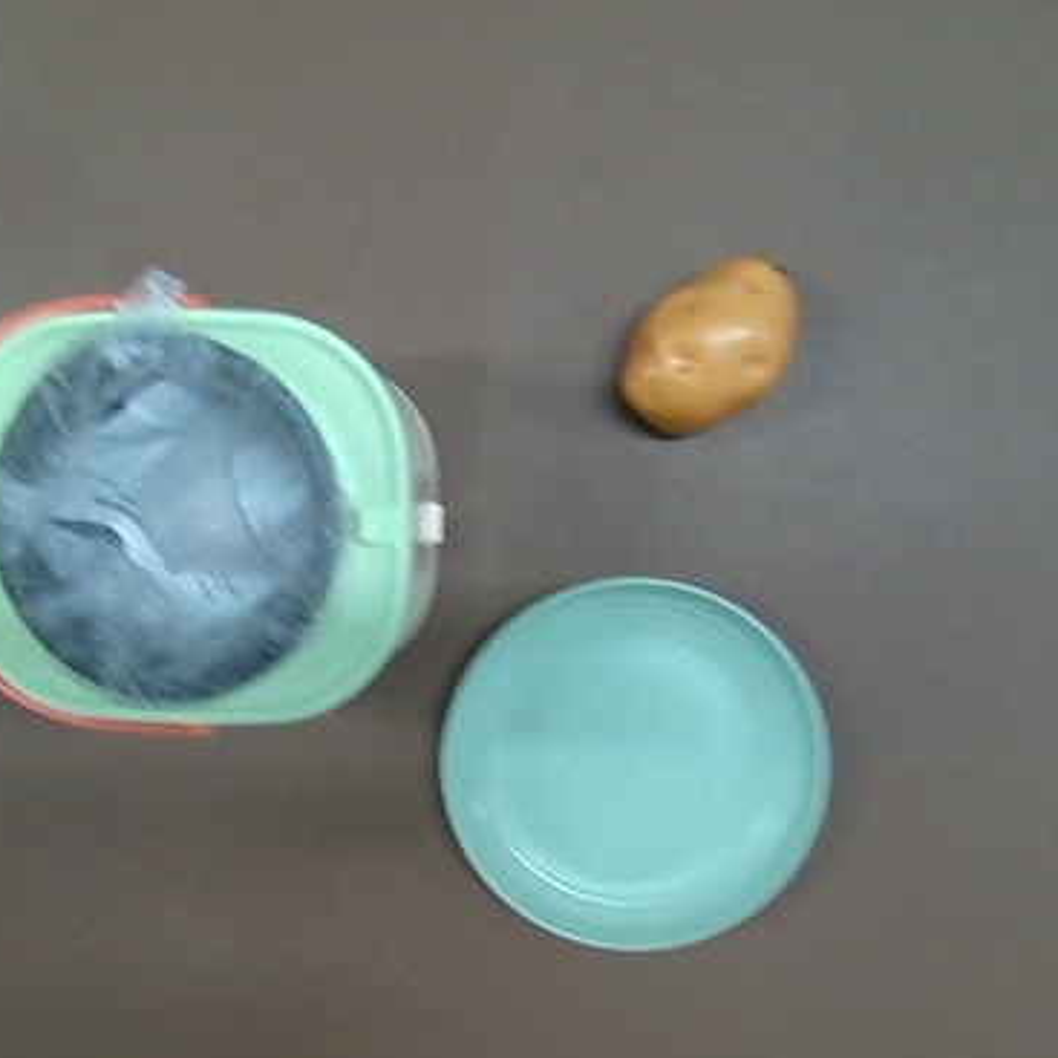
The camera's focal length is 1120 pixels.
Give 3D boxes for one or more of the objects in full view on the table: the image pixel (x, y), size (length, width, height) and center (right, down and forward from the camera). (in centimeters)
1. turquoise plate: [632, 765]; [19.7, 19.3, 1.7]; [5.5, 12.6, 58.4] cm

